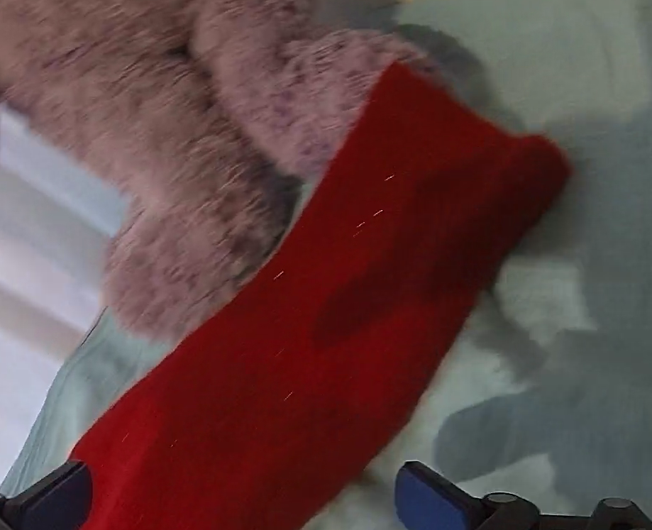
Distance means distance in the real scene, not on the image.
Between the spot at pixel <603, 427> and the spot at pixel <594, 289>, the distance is 5 cm.
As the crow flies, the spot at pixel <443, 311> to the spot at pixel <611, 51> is 16 cm.
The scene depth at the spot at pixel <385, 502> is 17 cm.
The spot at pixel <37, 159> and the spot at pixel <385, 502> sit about 41 cm from each other.
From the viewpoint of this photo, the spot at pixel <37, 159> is 42 cm away.
